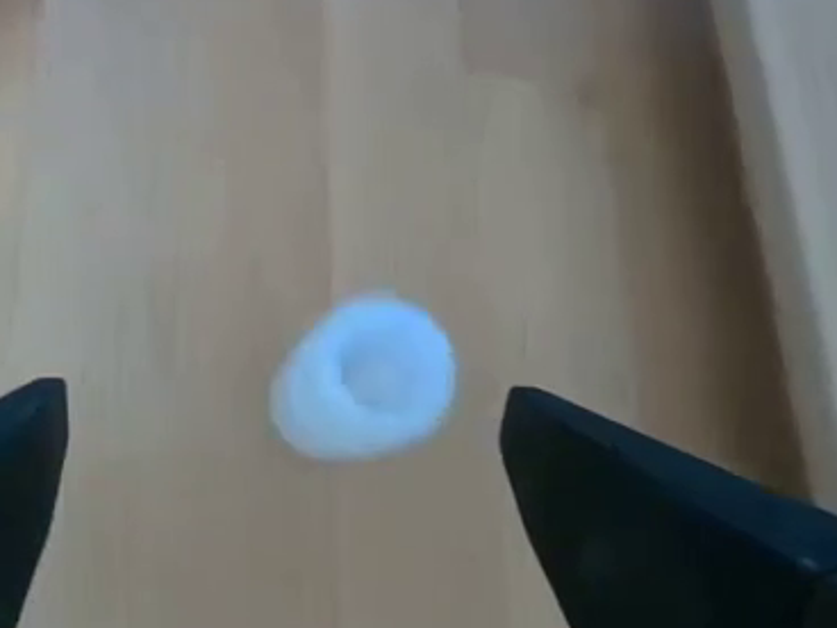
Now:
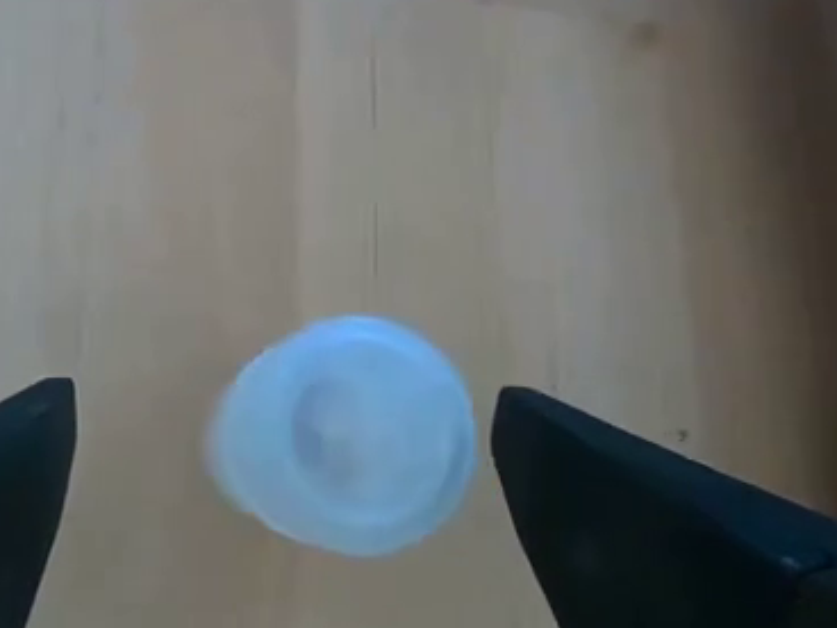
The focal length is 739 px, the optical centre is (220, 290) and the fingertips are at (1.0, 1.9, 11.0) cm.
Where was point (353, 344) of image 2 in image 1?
[373, 323]
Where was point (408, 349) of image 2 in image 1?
[408, 324]
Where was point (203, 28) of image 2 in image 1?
[256, 95]
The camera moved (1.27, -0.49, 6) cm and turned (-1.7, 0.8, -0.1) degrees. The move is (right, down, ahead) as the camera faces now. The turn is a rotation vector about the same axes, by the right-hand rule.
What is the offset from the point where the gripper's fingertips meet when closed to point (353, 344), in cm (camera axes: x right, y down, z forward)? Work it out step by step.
Same point in image 1: (373, 323)
Lens distortion: small
Without the rotation = (373, 323) rotated by (1.7, -0.8, 0.1) degrees = (362, 301)
Parallax in y = 301 - 344 = -43 px
Pixels from centre = 301 - 290 = 11 px
Depth = (focal length * move down - pixels from centre * move ahead) / parallax = (739 * (-0.49) - 11 * 6) / (-43) = (-362.11 - 66) / (-43) = -428.11 / (-43) = 10.0 cm
Right of the camera = (x - centre x) * depth / focal length = (353 - 220) * 10.0 / 739 = 1.8 cm
Down from the camera = (y - centre y) * depth / focal length = (344 - 290) * 10.0 / 739 = 0.7 cm
Offset = (right, down, depth) - fingertips = (1.8, 0.7, 10.0) - (1.0, 1.9, 11.0) = (0.8, -1.2, -1.0) cm
Between the fingers? maybe
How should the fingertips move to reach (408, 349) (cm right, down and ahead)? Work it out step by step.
Same point in image 1: (408, 324)
Lens distortion: small
Without the rotation = (408, 324) rotated by (1.7, -0.8, 0.1) degrees = (397, 302)
Parallax in y = 302 - 349 = -47 px
Pixels from centre = 302 - 290 = 12 px
Depth = (focal length * move down - pixels from centre * move ahead) / parallax = (739 * (-0.49) - 12 * 6) / (-47) = (-362.11 - 72) / (-47) = -434.11 / (-47) = 9.2 cm
Right of the camera = (x - centre x) * depth / focal length = (408 - 220) * 9.2 / 739 = 2.3 cm
Down from the camera = (y - centre y) * depth / focal length = (349 - 290) * 9.2 / 739 = 0.7 cm
Offset = (right, down, depth) - fingertips = (2.3, 0.7, 9.2) - (1.0, 1.9, 11.0) = (1.3, -1.2, -1.8) cm
Between the fingers? maybe
